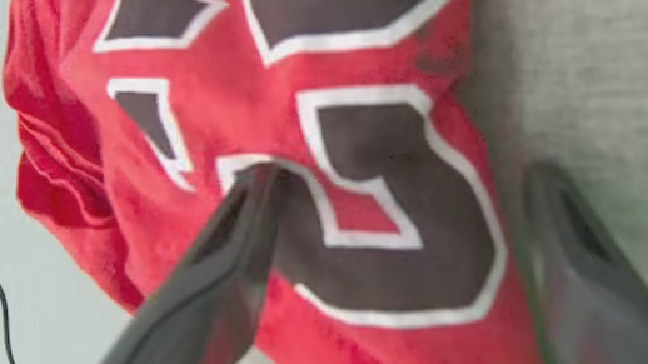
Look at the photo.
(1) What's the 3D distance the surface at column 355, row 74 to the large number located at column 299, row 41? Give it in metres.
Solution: 0.012 metres
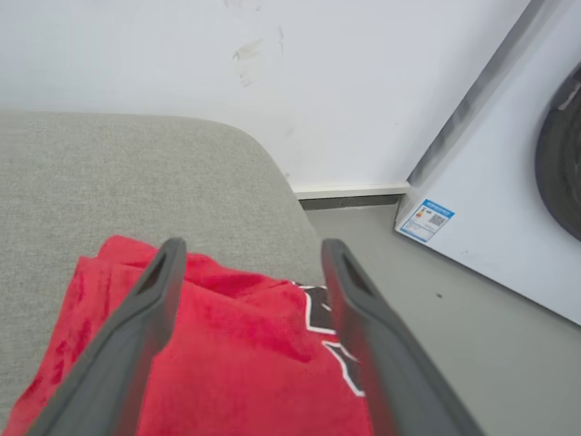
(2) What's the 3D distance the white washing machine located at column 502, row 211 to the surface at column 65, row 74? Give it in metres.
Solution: 0.921 metres
